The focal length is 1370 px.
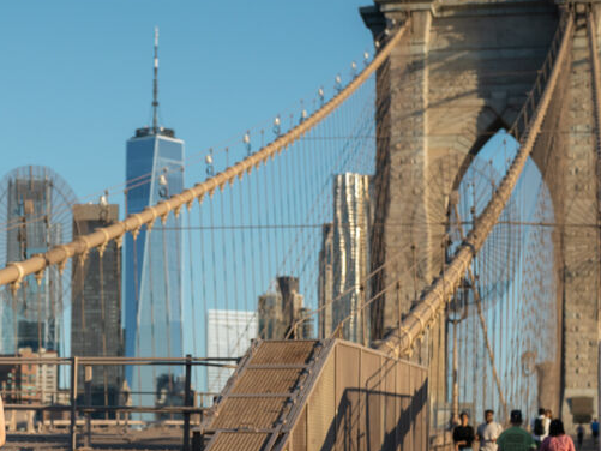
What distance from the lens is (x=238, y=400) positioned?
43.7 ft

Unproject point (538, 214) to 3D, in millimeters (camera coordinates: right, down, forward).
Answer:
(7405, -328, 44177)

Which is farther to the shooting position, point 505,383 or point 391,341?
point 505,383

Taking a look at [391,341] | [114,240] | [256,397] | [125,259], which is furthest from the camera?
[125,259]

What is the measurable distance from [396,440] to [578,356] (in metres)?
28.2

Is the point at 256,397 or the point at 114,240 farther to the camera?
the point at 114,240

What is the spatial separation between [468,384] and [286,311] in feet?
62.6

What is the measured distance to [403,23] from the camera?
157ft

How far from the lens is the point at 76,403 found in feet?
53.0

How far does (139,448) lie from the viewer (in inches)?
820

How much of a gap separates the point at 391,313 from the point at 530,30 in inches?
442

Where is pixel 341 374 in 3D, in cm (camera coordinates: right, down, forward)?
(44, 161, 1482)

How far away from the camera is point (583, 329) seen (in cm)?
4697

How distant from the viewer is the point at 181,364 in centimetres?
1626

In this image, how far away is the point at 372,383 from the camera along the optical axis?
16988mm

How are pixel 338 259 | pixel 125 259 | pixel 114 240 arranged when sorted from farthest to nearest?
1. pixel 125 259
2. pixel 338 259
3. pixel 114 240

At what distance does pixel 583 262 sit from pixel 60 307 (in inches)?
1017

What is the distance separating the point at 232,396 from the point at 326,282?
1859cm

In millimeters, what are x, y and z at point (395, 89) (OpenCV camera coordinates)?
(3164, -4577, 47391)

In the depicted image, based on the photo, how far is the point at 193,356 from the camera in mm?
16993

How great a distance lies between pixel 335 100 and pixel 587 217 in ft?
31.9

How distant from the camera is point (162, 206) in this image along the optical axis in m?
28.0

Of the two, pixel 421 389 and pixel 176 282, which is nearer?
pixel 421 389
